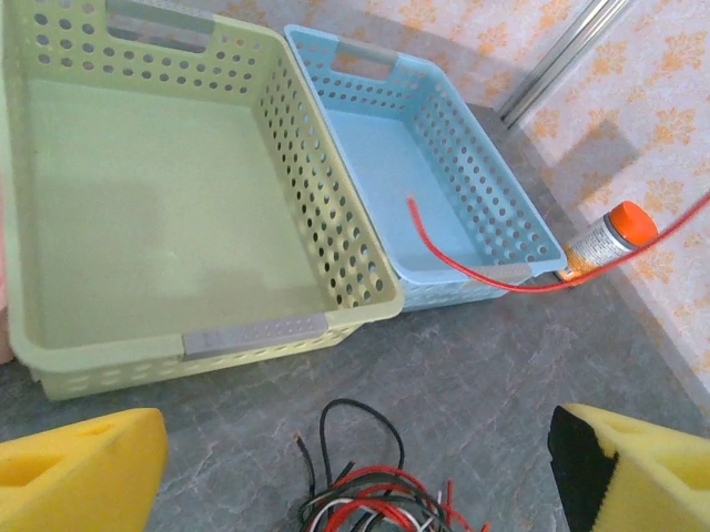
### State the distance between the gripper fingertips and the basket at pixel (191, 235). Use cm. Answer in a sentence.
The basket at pixel (191, 235) sits 27.4 centimetres from the gripper's fingertips.

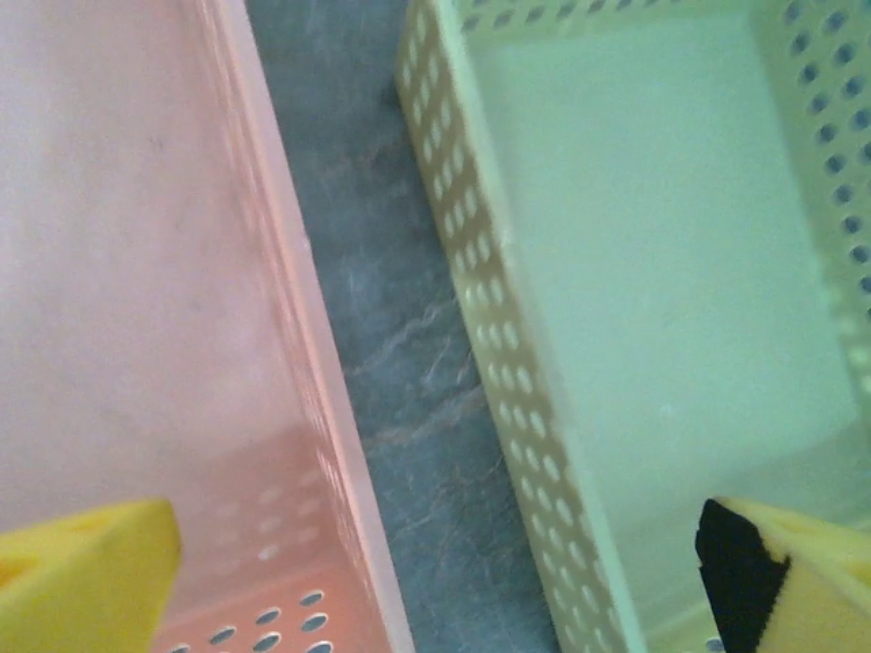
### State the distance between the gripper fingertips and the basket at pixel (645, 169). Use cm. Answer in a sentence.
The basket at pixel (645, 169) sits 21.0 centimetres from the gripper's fingertips.

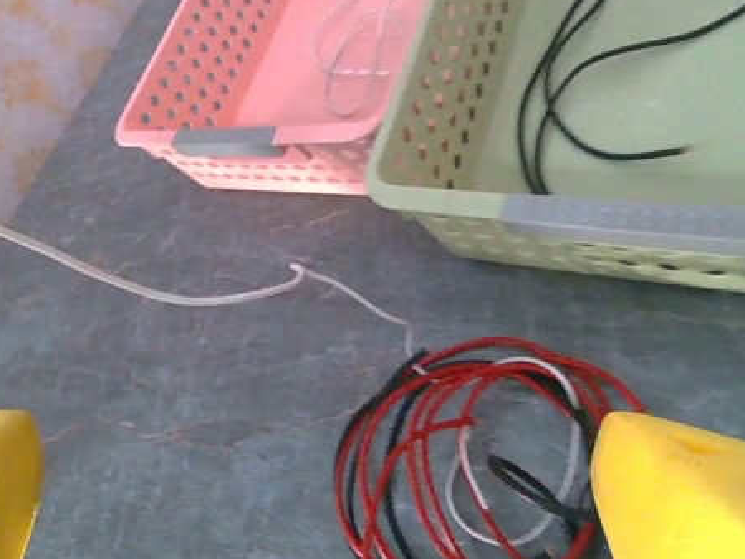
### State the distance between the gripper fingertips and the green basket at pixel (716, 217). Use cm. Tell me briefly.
The green basket sits 15.8 centimetres from the gripper's fingertips.

